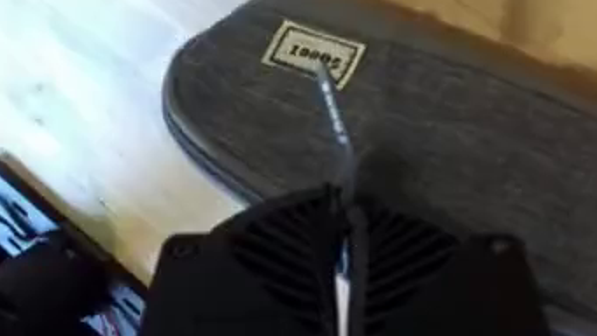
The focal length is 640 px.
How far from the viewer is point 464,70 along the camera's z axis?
236 millimetres

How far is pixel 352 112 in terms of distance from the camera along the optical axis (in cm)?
23.0

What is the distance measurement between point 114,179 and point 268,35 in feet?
0.675

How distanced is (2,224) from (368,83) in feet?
1.194

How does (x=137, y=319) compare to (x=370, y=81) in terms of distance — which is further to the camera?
(x=137, y=319)

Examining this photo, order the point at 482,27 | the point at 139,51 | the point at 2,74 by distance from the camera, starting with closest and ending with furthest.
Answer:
the point at 482,27 → the point at 139,51 → the point at 2,74

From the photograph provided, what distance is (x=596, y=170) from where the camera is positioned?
21.5cm

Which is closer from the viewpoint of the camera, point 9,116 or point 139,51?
point 139,51

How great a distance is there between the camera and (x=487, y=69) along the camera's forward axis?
0.236 meters

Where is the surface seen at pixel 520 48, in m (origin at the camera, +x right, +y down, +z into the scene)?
(0.087, -0.047, 0.246)

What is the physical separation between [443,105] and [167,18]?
0.173 metres

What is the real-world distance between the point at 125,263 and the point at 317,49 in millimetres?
267

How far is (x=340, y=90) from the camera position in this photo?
0.774 ft

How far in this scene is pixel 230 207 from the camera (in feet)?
1.223

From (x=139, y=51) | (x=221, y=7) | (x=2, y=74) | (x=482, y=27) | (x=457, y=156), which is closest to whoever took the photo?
(x=457, y=156)

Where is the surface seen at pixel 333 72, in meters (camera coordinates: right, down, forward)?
(0.013, -0.036, 0.241)

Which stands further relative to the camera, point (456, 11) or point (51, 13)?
point (51, 13)

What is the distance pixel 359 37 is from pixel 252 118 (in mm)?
57

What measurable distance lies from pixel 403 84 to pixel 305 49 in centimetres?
4.2

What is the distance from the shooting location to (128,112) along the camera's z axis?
0.386 m

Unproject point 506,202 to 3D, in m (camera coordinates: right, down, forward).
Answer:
(0.069, 0.011, 0.209)

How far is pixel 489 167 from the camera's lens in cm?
21.6

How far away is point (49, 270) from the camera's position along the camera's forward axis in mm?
438
